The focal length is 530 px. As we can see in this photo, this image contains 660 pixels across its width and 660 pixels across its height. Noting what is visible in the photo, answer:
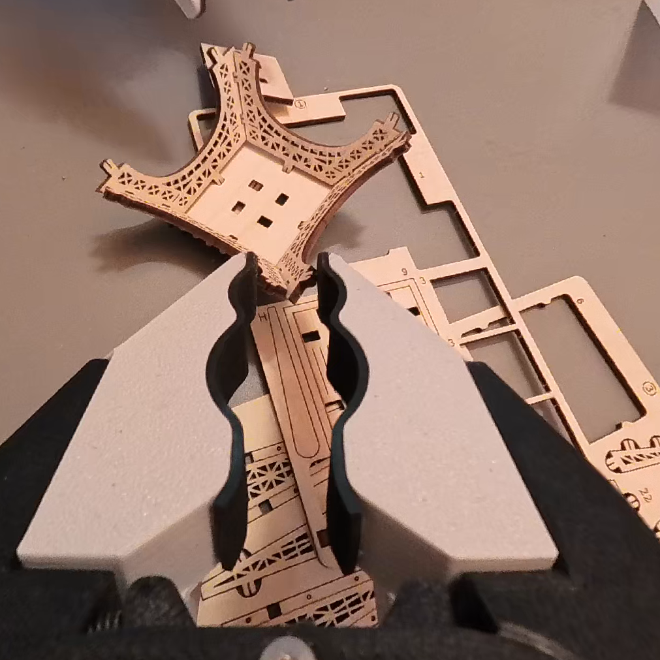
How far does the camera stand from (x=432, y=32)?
241mm

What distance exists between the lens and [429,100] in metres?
0.23

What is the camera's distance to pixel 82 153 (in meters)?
0.18

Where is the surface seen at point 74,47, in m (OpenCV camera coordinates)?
(-0.103, -0.114, 0.198)

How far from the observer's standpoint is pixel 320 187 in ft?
0.58

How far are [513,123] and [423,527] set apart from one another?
207 millimetres

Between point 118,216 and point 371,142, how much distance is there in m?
0.09

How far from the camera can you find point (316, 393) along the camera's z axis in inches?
6.41

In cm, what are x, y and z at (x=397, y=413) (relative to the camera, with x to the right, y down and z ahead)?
(1.0, 1.3, 8.5)

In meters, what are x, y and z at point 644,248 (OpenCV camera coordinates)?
(0.123, -0.033, 0.216)

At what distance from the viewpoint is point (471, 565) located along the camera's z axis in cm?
6.6

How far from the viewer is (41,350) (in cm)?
15.3

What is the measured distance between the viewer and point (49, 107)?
0.608ft

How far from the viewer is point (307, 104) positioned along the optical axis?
0.21 metres
